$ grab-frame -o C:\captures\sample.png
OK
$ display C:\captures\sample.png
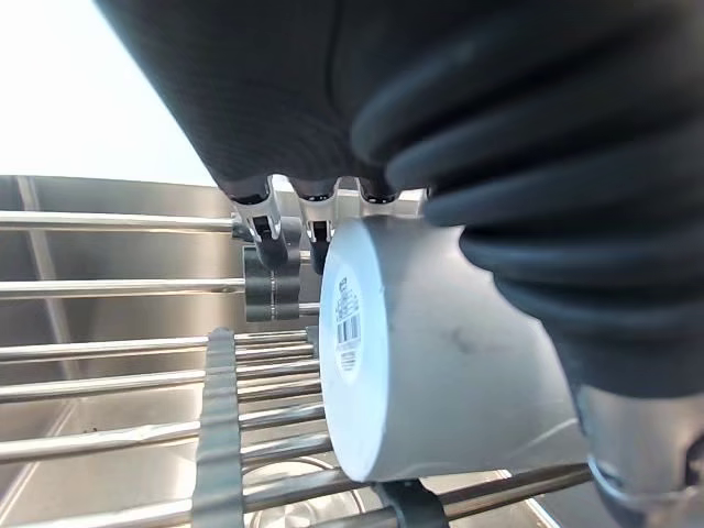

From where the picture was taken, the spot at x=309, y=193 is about 12.5 cm away.
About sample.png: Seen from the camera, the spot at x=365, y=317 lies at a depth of 8.7 cm.
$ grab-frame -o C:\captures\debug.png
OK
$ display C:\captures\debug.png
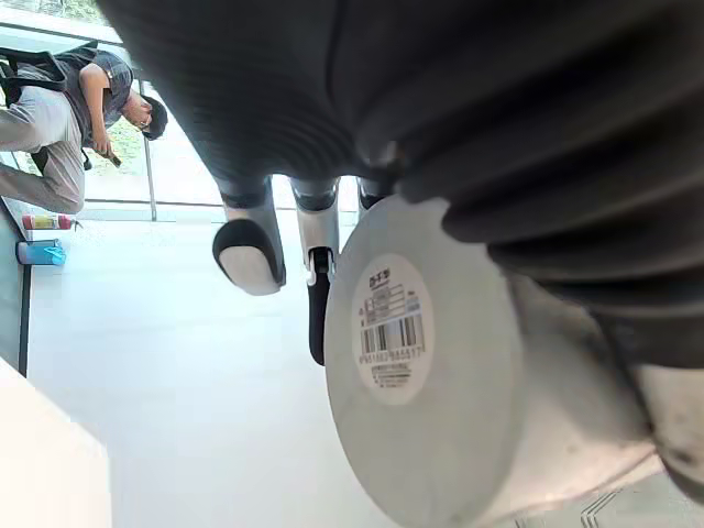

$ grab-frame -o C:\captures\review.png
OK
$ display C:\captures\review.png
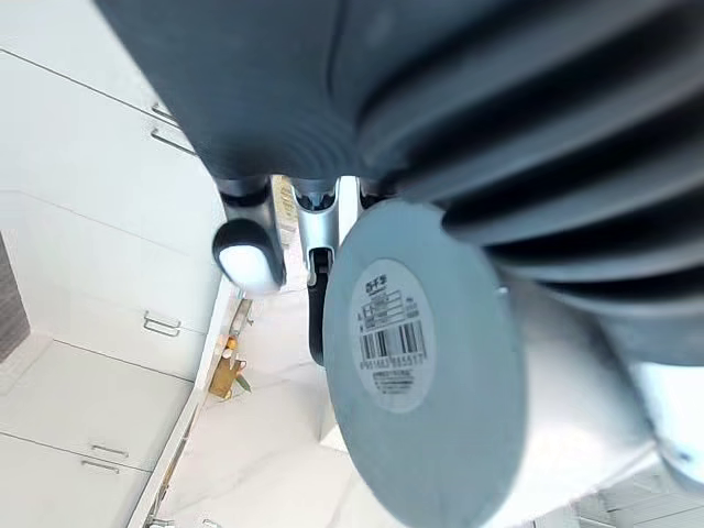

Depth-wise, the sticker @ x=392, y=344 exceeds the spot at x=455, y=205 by 2.5 cm.
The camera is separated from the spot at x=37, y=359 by 126.9 cm.
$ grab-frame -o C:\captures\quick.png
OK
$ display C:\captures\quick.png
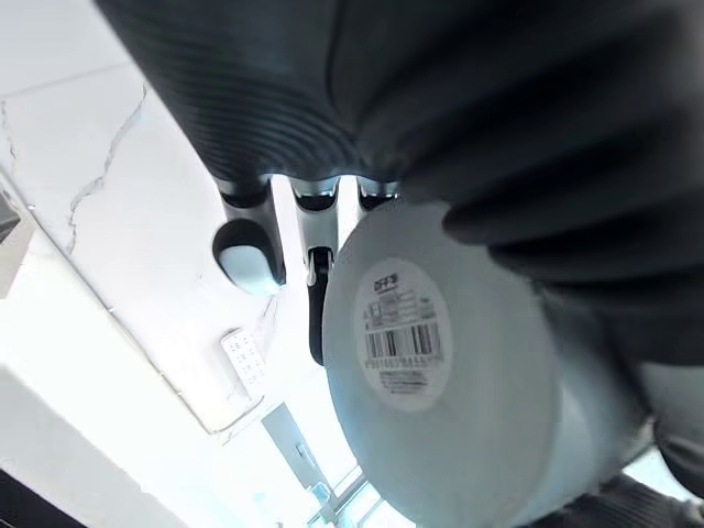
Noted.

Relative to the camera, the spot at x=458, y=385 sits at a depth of 8.1 cm.
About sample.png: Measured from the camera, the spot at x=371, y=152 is 6.8 cm away.
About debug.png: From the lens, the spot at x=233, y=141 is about 7.6 cm away.
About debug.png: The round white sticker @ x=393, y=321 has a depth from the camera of 8.7 cm.
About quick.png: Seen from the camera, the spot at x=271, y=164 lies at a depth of 9.5 cm.
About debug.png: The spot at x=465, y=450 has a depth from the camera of 6.8 cm.
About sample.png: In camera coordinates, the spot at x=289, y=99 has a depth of 6.2 cm.
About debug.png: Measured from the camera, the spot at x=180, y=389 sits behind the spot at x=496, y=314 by 124.0 cm.
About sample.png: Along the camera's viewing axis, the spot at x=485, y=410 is 7.9 cm out.
